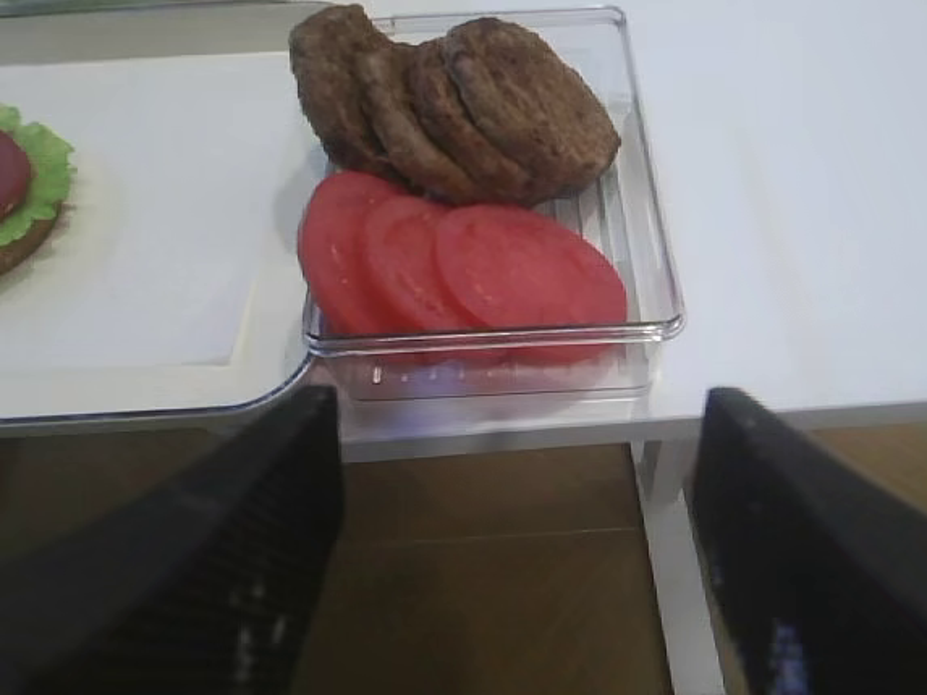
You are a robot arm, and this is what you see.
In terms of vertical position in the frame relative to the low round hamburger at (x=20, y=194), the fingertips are further down.
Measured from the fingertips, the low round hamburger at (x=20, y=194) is 31.5 centimetres away.
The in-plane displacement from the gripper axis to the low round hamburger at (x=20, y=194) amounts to 21.5 centimetres left and 2.3 centimetres down.
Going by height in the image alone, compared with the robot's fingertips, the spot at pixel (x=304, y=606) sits lower.
